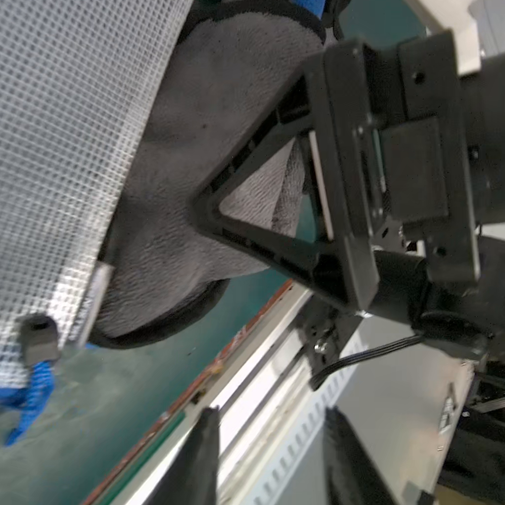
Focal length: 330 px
[request] Looking at the image, is the grey terry cloth at pixel [242, 51] situated on the gripper's left or right?
[reply] left
[request] Determine, in the wrist camera frame, whether the TCP must shift up or down to point straight at the grey terry cloth at pixel [242, 51].
[reply] up
[request] How far forward, along the gripper's axis, is the grey terry cloth at pixel [242, 51] from the tips of the jaws in inches? Leave out the unit.
[reply] 5.7
